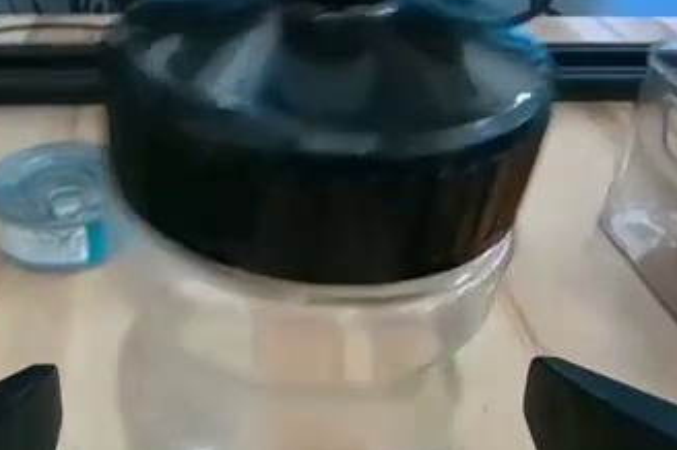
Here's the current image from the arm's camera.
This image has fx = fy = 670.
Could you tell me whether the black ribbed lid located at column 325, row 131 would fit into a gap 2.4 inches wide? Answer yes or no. Yes
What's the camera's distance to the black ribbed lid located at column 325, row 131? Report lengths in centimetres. 7.9 centimetres
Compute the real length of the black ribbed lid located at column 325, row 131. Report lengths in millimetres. 57 millimetres
